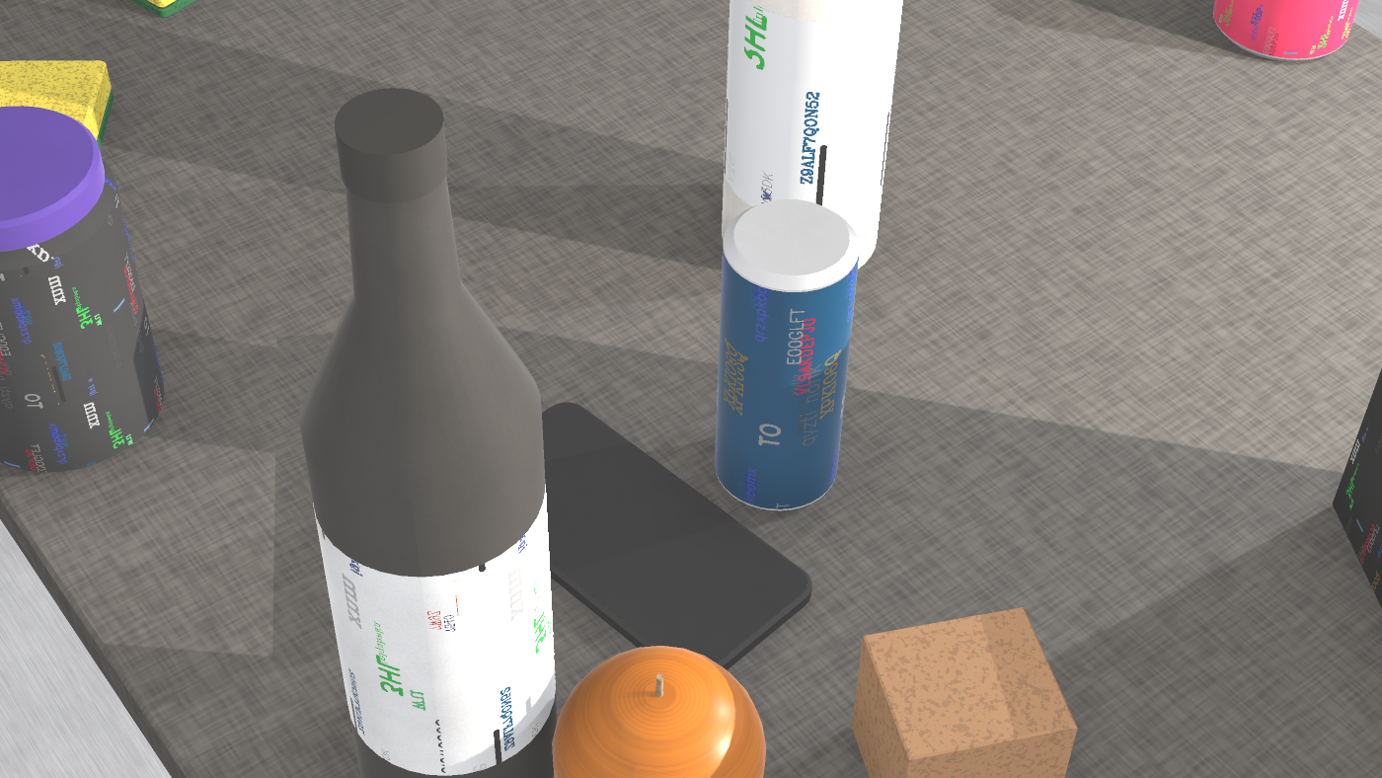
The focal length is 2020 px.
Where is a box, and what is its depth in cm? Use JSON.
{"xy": [961, 702], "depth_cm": 72.0}
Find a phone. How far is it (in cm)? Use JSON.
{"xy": [656, 547], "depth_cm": 83.4}
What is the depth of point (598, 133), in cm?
104.0
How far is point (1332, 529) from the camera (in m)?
0.86
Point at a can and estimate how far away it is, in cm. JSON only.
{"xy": [784, 351], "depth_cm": 78.9}
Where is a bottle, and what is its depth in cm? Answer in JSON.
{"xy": [428, 480], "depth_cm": 61.1}
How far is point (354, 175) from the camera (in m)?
0.56
